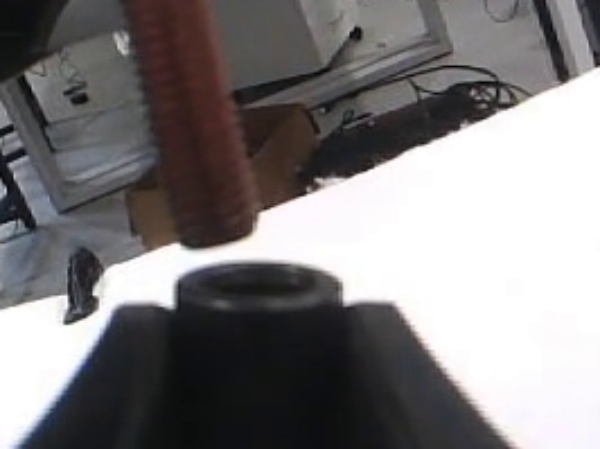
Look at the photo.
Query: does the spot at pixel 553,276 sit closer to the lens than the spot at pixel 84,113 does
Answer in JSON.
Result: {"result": true}
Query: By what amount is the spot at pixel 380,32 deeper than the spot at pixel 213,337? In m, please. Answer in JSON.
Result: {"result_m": 3.01}
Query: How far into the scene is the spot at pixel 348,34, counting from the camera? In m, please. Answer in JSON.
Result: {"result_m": 3.21}
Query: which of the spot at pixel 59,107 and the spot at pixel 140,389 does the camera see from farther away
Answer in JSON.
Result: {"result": "spot at pixel 59,107"}
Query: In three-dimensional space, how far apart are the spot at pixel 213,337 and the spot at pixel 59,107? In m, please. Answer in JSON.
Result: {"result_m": 3.46}
